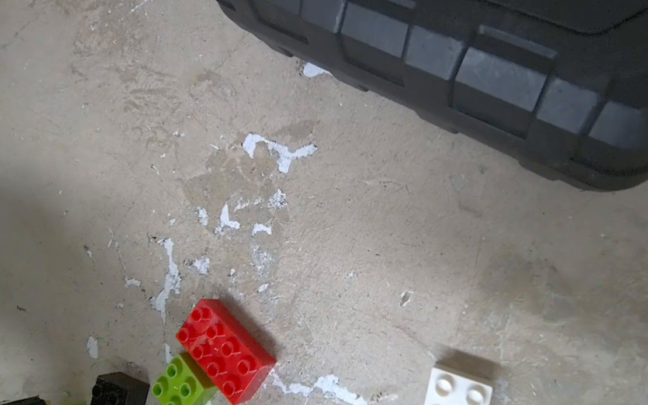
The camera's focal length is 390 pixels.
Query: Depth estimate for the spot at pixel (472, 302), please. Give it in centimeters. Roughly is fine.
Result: roughly 22 centimeters
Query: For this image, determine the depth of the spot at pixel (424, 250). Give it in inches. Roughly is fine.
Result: roughly 10 inches
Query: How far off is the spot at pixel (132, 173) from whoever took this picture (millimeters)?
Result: roughly 341 millimeters
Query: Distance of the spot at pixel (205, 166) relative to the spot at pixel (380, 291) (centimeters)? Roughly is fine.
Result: roughly 17 centimeters
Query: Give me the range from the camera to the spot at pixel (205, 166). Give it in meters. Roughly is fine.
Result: roughly 0.32 meters
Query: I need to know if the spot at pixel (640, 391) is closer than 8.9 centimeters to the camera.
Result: nope
